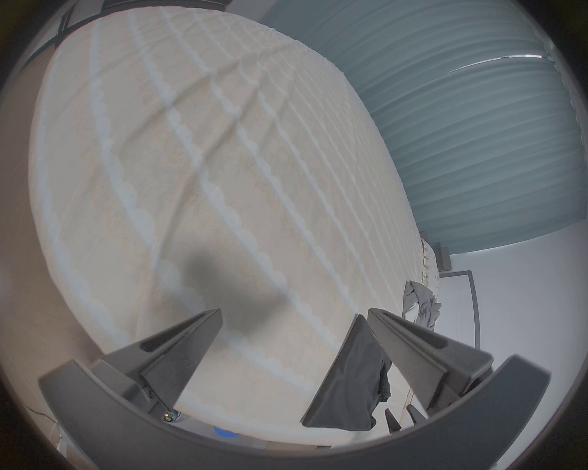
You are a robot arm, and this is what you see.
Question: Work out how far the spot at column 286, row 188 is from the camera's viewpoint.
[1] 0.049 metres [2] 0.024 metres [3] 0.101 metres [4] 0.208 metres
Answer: 4

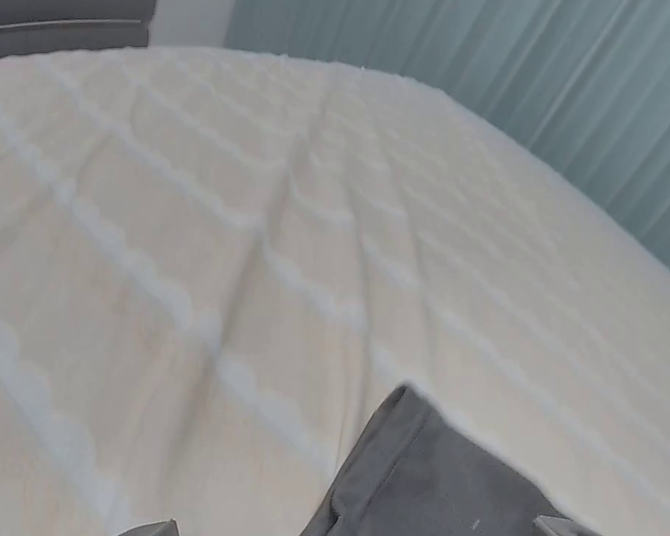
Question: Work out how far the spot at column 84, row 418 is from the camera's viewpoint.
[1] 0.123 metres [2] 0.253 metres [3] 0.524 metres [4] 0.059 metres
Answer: 1

